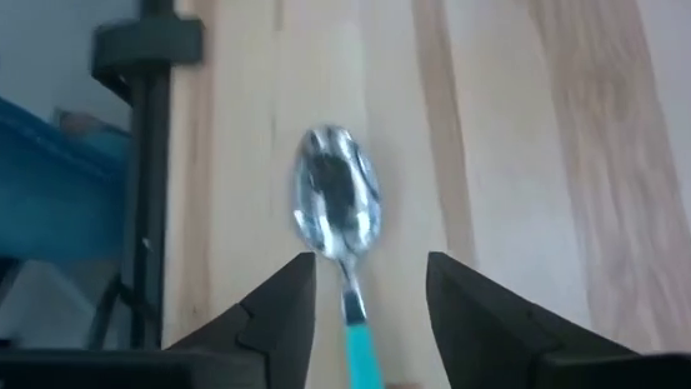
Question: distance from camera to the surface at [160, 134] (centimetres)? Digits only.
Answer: 20.1

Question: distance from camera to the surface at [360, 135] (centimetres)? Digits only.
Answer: 19.4

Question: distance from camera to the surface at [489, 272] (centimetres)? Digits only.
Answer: 17.8

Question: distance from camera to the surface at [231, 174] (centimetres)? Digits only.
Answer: 19.4

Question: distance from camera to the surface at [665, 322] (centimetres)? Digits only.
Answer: 16.9

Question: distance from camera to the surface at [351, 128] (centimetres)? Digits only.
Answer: 19.5

